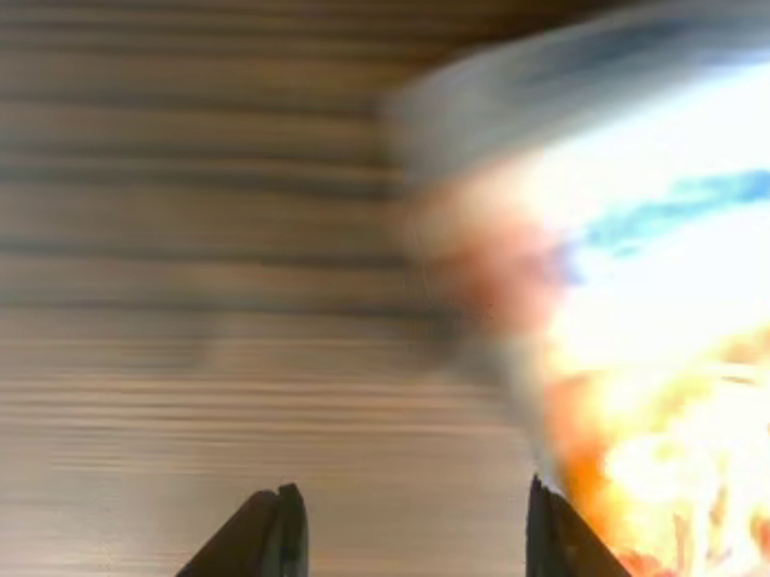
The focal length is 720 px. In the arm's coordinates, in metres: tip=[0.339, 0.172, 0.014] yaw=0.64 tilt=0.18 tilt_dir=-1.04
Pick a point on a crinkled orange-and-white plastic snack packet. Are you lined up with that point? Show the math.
Crinkled orange-and-white plastic snack packet: at (746, 175)
Going straight down, the gripper lands at: (399, 403)
Offset right in the picture ≈ 0.042 m
Offset up in the picture ≈ 0.043 m
Picture right, in the arm's axes = (cos(yaw), sin(yaw)) = (cos(0.64), sin(0.64)) = (0.802, 0.597)
Picture up, in the arm's axes = (-sin(yaw), cos(yaw)) = (-0.597, 0.802)
Move = offset right × picture right + offset up × picture up = 0.042 × (0.802, 0.597) + 0.043 × (-0.597, 0.802) = (0.008, 0.060) m
New position = tip + move = (0.339, 0.172) + (0.008, 0.060) = (0.347, 0.232) m
Distance to move = √(0.008² + 0.060²) = 0.061 m
Lined up (within 0.02 m)? 0.061 ≥ 0.02, so no
